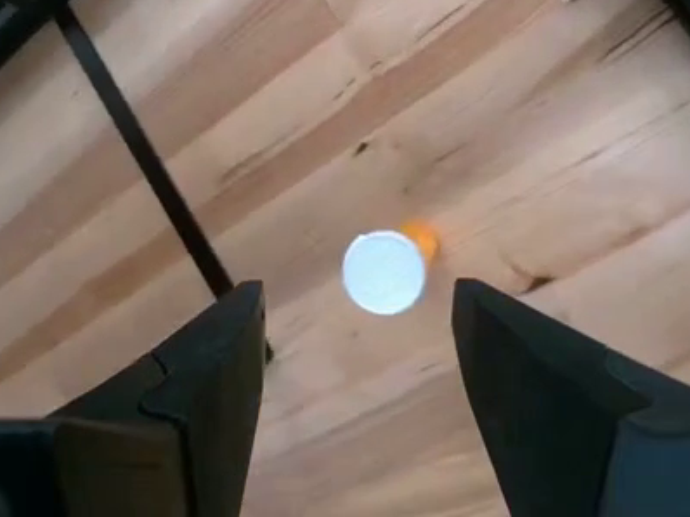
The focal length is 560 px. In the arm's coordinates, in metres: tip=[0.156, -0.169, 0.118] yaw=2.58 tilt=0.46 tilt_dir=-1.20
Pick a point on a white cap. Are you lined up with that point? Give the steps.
White cap: pixel (382, 264)
Spot straight below the gripper: (459, 223)
Offset right in the picture ≈ -0.016 m
Offset up in the picture ≈ -0.007 m
Picture right, in the arm's axes = (cos(yaw), sin(yaw)) = (cos(2.58), sin(2.58)) = (-0.846, 0.533)
Picture up, in the arm's axes = (-sin(yaw), cos(yaw)) = (-0.533, -0.846)
Move = offset right · picture right + offset up · picture up = -0.016 · (-0.846, 0.533) + (-0.007) · (-0.533, -0.846) = (0.017, -0.003) m
New position = tip + move = (0.156, -0.169) + (0.017, -0.003) = (0.173, -0.172) m
Length of the move = √(0.017² + (-0.003)²) = 0.017 m
Lined up (within 0.02 m)? 0.017 < 0.02, so yes
